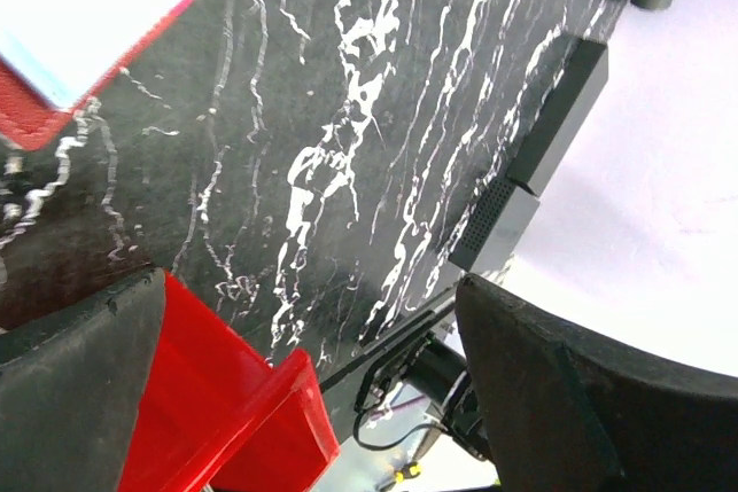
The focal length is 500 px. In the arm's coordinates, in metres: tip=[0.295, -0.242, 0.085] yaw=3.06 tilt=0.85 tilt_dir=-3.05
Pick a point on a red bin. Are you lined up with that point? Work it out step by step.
Red bin: pixel (234, 435)
Where the gripper would land if lowered vertically: (166, 183)
Error right in the picture: about -0.039 m, after correcting for the viewing angle (in raw pixels, the point is right of the landing spot)
Error up in the picture: about -0.029 m
Picture right, in the arm's axes = (cos(yaw), sin(yaw)) = (cos(3.06), sin(3.06)) = (-0.997, 0.082)
Picture up, in the arm's axes = (-sin(yaw), cos(yaw)) = (-0.082, -0.997)
Move = error right * picture right + error up * picture up = -0.039 * (-0.997, 0.082) + (-0.029) * (-0.082, -0.997) = (0.041, 0.026) m
Target = tip + move = (0.295, -0.242) + (0.041, 0.026) = (0.336, -0.216) m
Distance to move = sqrt(0.041^2 + 0.026^2) = 0.049 m
Lined up (within 0.02 m)? 0.049 >= 0.02, so no
